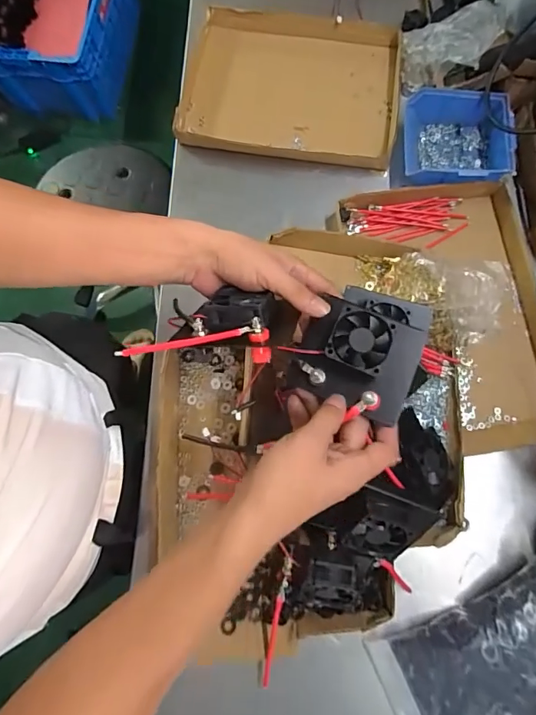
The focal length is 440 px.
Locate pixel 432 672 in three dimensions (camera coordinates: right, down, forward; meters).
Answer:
(0.165, 0.297, 0.480)

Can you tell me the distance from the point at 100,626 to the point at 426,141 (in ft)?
2.114

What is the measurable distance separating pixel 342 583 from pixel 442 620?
137 millimetres

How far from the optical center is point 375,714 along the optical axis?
50.3cm

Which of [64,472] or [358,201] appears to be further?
[358,201]

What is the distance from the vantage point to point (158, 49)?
1486mm

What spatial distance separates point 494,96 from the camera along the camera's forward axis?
52.8 cm

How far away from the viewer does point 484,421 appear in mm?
529

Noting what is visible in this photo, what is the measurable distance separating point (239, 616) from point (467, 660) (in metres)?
0.229

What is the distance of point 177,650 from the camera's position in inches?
12.07

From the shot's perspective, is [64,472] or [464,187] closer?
[64,472]

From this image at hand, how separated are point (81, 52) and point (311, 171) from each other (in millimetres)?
1099

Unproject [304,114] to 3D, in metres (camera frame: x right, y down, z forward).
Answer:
(0.056, -0.368, 0.613)

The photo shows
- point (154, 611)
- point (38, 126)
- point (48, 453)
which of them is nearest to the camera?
point (154, 611)

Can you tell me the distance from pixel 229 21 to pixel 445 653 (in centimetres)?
86.1

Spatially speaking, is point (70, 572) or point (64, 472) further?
point (70, 572)

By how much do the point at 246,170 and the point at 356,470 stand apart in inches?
18.00

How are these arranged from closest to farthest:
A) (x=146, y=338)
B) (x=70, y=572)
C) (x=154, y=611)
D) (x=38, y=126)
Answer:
1. (x=154, y=611)
2. (x=70, y=572)
3. (x=146, y=338)
4. (x=38, y=126)

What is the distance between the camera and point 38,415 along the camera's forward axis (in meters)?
0.362

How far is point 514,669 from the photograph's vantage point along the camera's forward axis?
45.8cm

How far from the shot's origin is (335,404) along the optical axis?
0.365m

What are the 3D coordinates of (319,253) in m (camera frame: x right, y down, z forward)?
(0.066, -0.134, 0.529)

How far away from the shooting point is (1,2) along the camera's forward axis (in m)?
1.316
